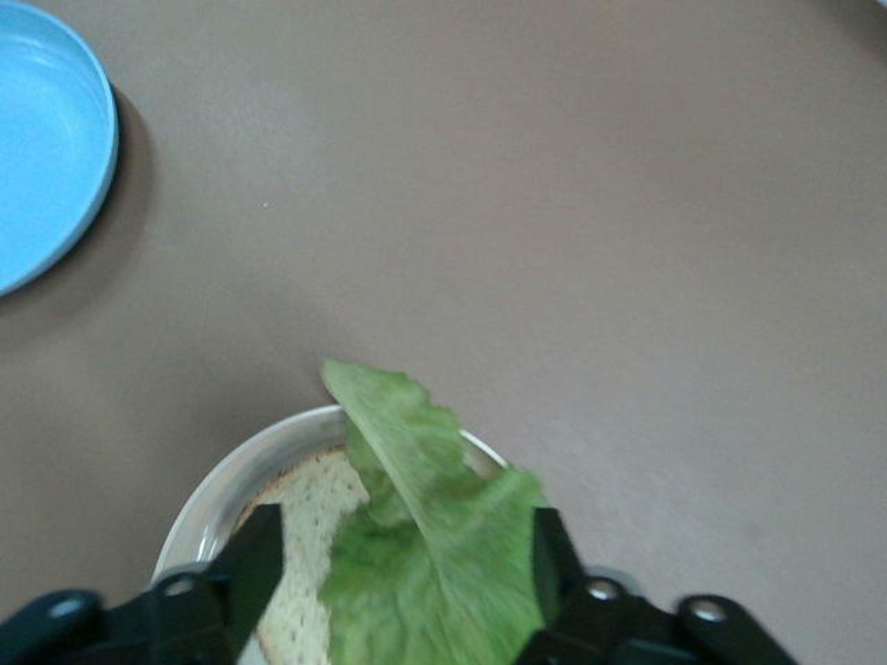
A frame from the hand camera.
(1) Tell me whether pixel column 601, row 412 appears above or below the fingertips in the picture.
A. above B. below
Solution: A. above
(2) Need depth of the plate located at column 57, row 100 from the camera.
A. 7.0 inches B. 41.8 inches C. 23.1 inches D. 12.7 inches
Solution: D. 12.7 inches
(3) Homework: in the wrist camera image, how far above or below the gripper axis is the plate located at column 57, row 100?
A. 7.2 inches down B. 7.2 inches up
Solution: B. 7.2 inches up
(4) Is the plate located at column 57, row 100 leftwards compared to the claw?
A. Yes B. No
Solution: A. Yes
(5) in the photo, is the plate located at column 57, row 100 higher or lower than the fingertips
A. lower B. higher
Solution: B. higher
